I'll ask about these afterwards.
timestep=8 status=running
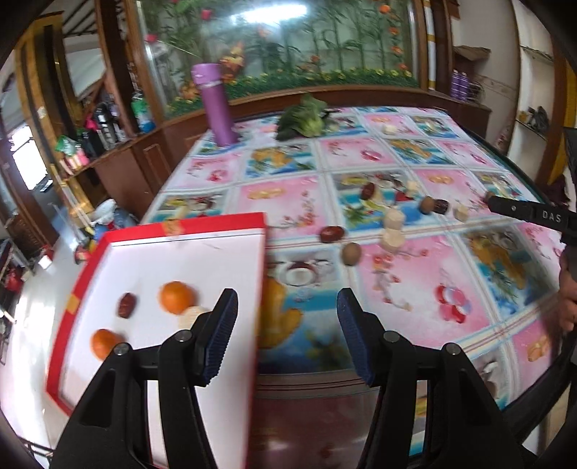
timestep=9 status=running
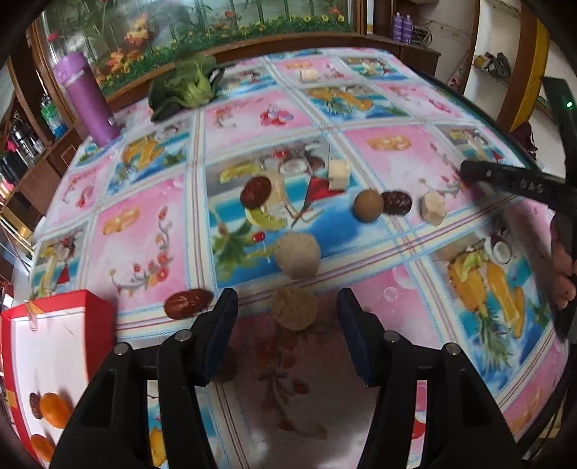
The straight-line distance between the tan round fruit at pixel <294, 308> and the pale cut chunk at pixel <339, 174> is 10.0 cm.
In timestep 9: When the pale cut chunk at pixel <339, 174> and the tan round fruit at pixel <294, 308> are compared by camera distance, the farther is the pale cut chunk.
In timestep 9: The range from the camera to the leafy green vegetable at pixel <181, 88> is 25.0 cm.
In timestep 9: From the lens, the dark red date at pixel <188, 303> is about 12.2 cm away.
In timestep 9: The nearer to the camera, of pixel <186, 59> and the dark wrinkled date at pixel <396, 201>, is the dark wrinkled date at pixel <396, 201>.
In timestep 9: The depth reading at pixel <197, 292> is 12.7 cm.
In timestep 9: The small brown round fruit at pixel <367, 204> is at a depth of 14.2 cm.
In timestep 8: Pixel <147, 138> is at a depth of 112.8 cm.
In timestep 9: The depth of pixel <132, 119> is 33.2 cm.
